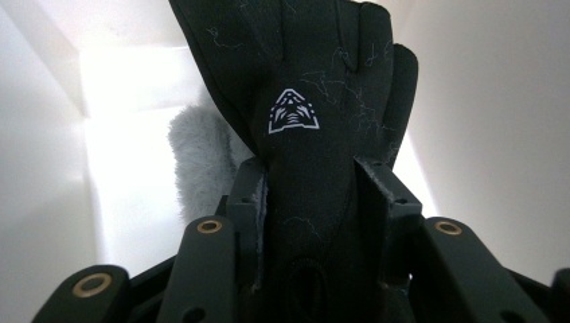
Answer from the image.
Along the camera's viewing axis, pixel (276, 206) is 8.5 cm out.
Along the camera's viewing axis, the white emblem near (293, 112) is 9.4 cm out.
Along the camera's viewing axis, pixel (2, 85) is 13.0 cm out.
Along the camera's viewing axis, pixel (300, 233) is 8.0 cm out.
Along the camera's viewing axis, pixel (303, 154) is 8.9 cm out.
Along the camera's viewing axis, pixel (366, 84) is 10.7 cm out.
